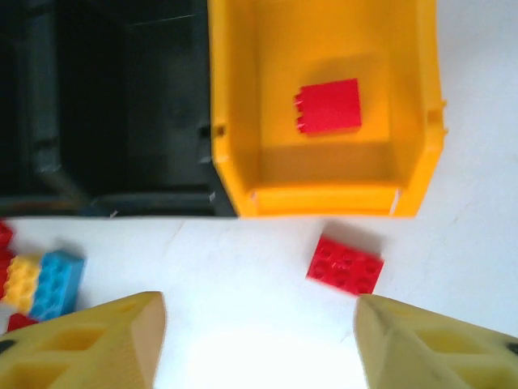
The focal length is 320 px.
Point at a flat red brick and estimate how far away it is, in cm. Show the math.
Pixel: (345, 264)
Opposite edges: (313, 255), (377, 279)
Span in the image = √((377 - 313)² + (279 - 255)²) = 68 px
Actual span ≈ 4.8 cm
Depth = focal length · actual span / span in the image = 320 · 4.8 / 68 = 22.6 cm
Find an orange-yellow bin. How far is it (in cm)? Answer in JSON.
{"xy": [324, 198], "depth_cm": 21.0}
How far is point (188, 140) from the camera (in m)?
0.27
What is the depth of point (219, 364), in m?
0.28
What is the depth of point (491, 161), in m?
0.22
